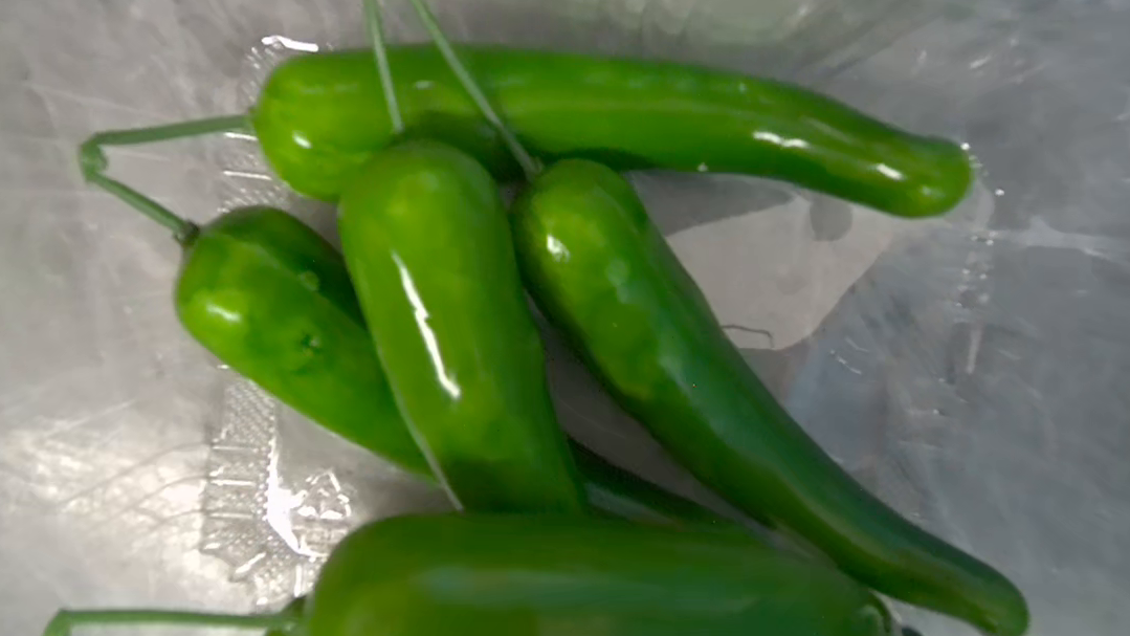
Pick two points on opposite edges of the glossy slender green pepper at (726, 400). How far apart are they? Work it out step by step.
True size: about 9.9 cm
Endpoints: (524, 189), (924, 606)
Apparent size = sqrt((924 - 524)^2 + (606 - 189)^2) = 578 px
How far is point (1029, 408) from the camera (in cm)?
14.3
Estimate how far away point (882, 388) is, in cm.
14.0
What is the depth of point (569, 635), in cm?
9.0
